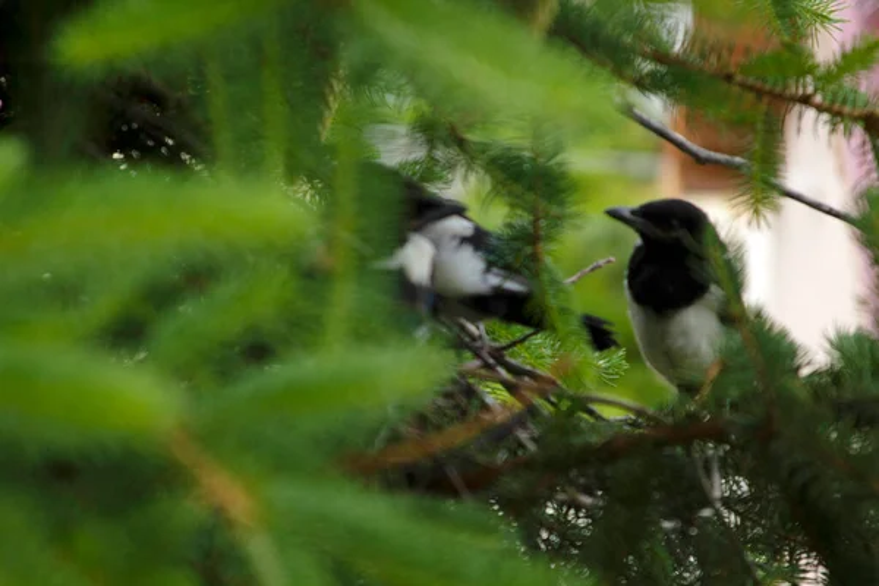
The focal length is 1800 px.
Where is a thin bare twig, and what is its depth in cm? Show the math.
Location: (725, 161)
Endpoints: (623, 112), (854, 223)
Size in the image = √((854 − 623)² + (223 − 112)²) = 256 px
Real size ≈ 15.1 cm
Depth = focal length × real size ÷ size in the image = 1800 × 15.1 ÷ 256 = 106.2 cm
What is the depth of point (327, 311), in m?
0.723
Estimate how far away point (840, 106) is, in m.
0.843
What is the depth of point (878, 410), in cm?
81.0
